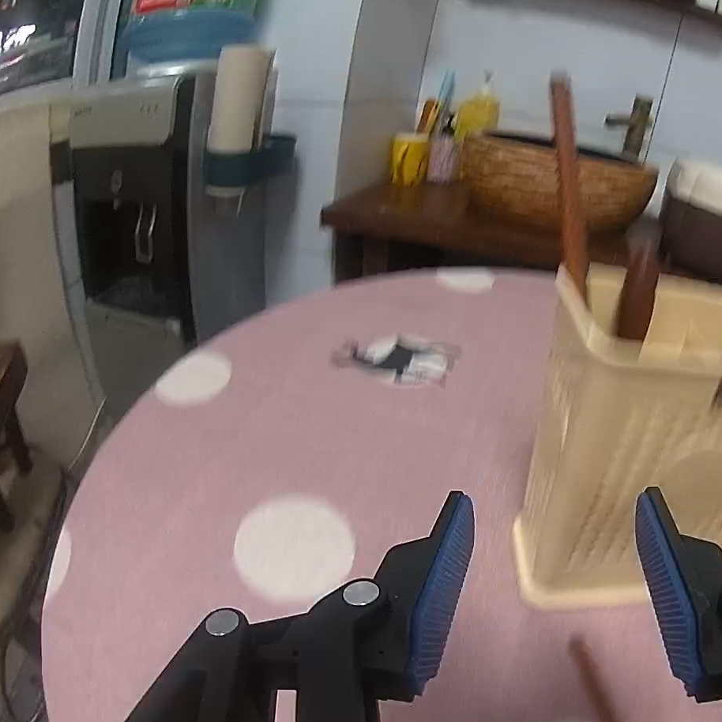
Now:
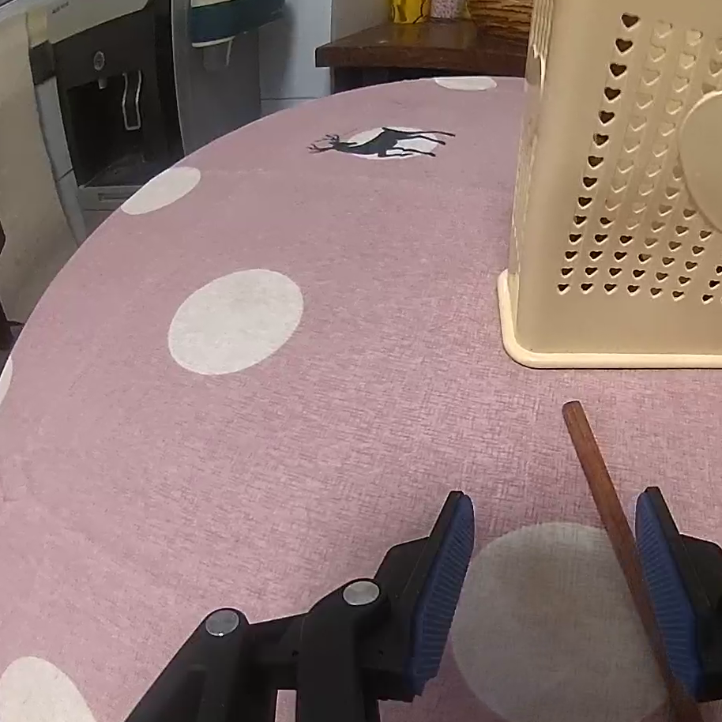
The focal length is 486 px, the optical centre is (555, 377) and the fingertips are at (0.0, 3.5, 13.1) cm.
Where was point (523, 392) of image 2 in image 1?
[536, 630]
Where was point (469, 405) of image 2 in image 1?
[492, 639]
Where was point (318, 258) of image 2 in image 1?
[357, 496]
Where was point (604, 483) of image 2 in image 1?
[602, 695]
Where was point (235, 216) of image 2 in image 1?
[272, 435]
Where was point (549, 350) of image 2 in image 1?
[558, 593]
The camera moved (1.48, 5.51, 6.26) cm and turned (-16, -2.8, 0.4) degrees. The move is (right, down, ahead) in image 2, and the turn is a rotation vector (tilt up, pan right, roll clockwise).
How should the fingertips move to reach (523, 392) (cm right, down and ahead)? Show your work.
In image 1: (536, 630)
Lens distortion: too large to triangulate
Depth by eye ≈ 18.2 cm
Right of the camera = (x - centre x) · depth / focal length = (523 - 555) · 18.2 / 486 = -1.2 cm
Down from the camera = (y - centre y) · depth / focal length = (392 - 377) · 18.2 / 486 = 0.6 cm
From the fingertips = (right, down, depth) - fingertips = (-1.2, 0.6, 18.2) - (0.0, 3.5, 13.1) = (-1.2, -2.9, 5.1) cm
Is that point where the fingertips would close? no
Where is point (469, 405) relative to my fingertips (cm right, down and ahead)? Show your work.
In image 1: (492, 639)
Lens distortion: too large to triangulate
Depth by eye ≈ 17.5 cm
Right of the camera = (x - centre x) · depth / focal length = (469 - 555) · 17.5 / 486 = -3.1 cm
Down from the camera = (y - centre y) · depth / focal length = (405 - 377) · 17.5 / 486 = 1.0 cm
From the fingertips = (right, down, depth) - fingertips = (-3.1, 1.0, 17.5) - (0.0, 3.5, 13.1) = (-3.1, -2.5, 4.4) cm
Is that point where the fingertips would close? no
